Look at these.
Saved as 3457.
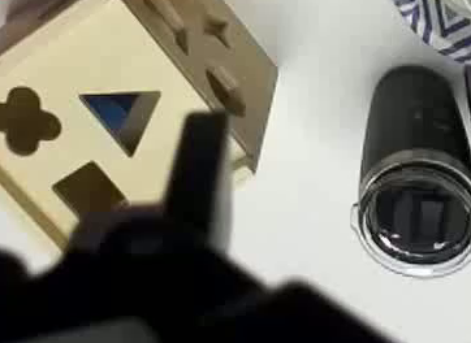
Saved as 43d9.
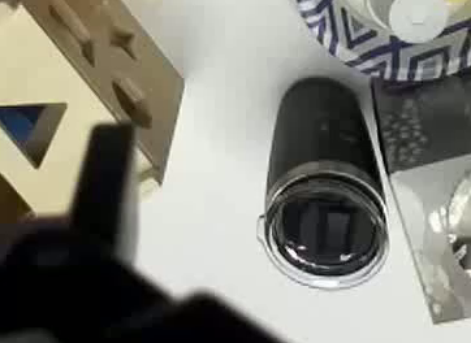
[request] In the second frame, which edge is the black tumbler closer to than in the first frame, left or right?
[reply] left
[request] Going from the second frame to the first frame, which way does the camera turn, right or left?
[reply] left
